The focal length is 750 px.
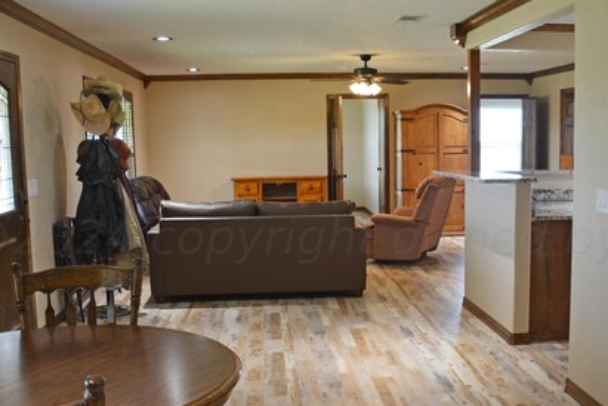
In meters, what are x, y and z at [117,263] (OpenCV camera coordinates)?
(-1.47, 0.48, 6.05)

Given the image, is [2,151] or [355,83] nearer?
[2,151]

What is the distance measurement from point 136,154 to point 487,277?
5502mm

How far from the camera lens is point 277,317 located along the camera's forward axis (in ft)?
18.9

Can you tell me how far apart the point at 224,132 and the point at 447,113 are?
9.93 ft

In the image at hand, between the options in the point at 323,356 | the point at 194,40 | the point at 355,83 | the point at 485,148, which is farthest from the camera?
the point at 485,148

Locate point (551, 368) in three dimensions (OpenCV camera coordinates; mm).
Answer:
(1446, 965, 4291)

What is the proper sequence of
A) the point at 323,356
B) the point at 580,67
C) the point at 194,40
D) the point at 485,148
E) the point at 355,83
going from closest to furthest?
the point at 580,67 → the point at 323,356 → the point at 194,40 → the point at 355,83 → the point at 485,148

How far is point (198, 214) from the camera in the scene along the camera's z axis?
6.33 metres

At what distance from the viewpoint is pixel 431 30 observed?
6279 millimetres

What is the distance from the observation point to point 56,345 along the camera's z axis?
2331mm

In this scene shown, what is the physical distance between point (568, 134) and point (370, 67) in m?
2.77

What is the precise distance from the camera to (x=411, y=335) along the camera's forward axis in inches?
202

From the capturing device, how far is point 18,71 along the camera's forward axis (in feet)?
17.1

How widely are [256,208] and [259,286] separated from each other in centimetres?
66

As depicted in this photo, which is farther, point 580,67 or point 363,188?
point 363,188

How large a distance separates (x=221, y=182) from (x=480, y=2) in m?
6.02

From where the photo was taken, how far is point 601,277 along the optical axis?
3.49 m

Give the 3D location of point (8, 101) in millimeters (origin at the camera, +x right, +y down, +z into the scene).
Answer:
(-1914, -653, 5062)

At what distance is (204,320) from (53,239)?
1301mm

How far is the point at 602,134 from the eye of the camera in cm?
347

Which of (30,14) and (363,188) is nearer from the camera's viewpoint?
(30,14)

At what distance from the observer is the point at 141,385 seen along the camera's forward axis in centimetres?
190
